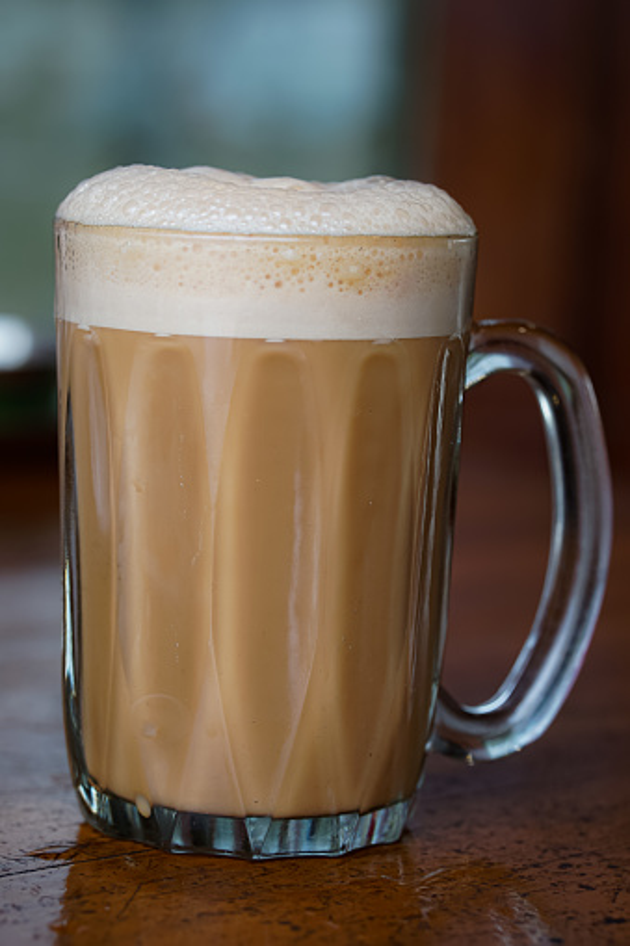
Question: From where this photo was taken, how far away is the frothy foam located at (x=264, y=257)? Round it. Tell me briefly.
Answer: Approximately 36 centimeters.

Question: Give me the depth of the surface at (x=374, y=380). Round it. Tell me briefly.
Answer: It's 37 centimeters away.

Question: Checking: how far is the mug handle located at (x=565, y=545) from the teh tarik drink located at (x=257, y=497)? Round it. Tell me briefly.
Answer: About 8 centimeters, straight-line.

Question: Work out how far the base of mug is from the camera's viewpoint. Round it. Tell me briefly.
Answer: 38 centimeters.

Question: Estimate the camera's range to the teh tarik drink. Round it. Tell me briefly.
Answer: 37 centimeters or so.

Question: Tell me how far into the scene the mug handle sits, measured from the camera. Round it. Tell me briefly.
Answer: Its depth is about 41 centimeters.

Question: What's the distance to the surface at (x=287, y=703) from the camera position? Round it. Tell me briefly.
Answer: Around 38 centimeters.

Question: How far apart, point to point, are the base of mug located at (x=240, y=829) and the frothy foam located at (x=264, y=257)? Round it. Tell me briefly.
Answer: approx 11 centimeters

